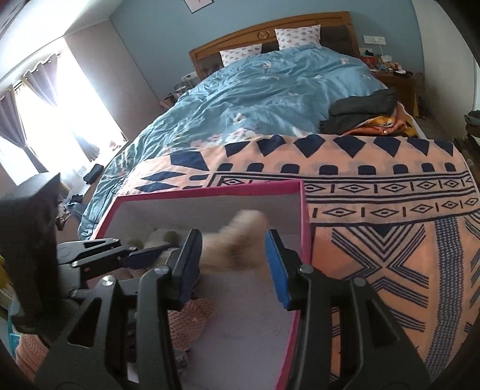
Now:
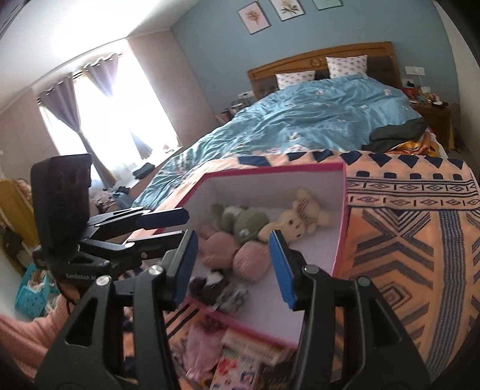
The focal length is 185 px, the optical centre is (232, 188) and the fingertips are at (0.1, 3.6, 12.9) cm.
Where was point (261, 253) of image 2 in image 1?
[193, 313]
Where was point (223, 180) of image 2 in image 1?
[143, 204]
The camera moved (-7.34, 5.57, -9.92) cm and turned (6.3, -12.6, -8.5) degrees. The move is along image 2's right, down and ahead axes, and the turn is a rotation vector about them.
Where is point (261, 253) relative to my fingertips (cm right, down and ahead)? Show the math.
In image 1: (193, 313)
Lens distortion: too large to triangulate
Estimated depth ~ 24.1 cm
Right of the camera ~ 4.0 cm
Down from the camera ~ 9.0 cm
Offset = (right, down, depth) - fingertips = (4.0, 9.0, 24.1) - (0.1, 3.6, 12.9) = (3.9, 5.4, 11.2) cm
Between the fingers? no
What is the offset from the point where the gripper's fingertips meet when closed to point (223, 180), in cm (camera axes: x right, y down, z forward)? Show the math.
In image 1: (143, 204)
Lens distortion: too large to triangulate
Estimated depth ~ 39.1 cm
Right of the camera = (x - centre x) * depth / focal length = (223 - 232) * 39.1 / 185 = -1.9 cm
Down from the camera = (y - centre y) * depth / focal length = (180 - 188) * 39.1 / 185 = -1.7 cm
Offset = (right, down, depth) - fingertips = (-1.9, -1.7, 39.1) - (0.1, 3.6, 12.9) = (-2.0, -5.3, 26.2) cm
Between the fingers? no
